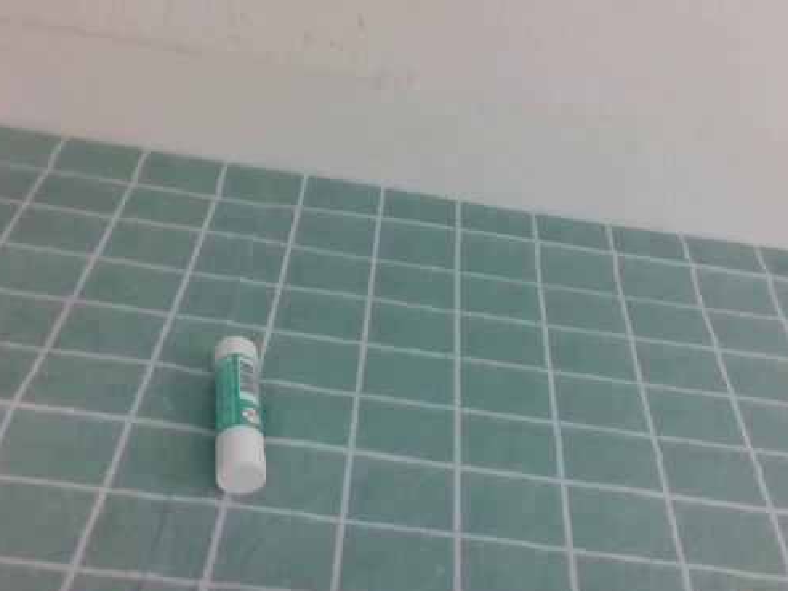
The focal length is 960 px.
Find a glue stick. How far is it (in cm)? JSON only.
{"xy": [236, 361], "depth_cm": 44.8}
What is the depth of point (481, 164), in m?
0.63
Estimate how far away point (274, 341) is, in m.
0.50
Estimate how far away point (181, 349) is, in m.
0.48
